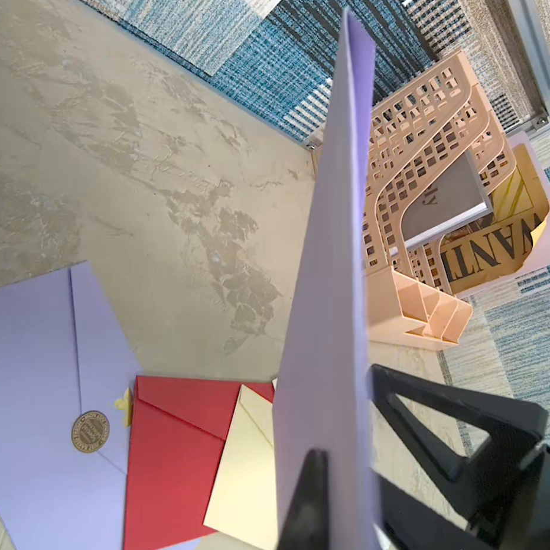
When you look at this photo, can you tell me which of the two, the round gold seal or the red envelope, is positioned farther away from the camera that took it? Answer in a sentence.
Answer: Of the pair the round gold seal and the red envelope, the one farther out is the red envelope.
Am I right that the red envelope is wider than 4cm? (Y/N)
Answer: Y
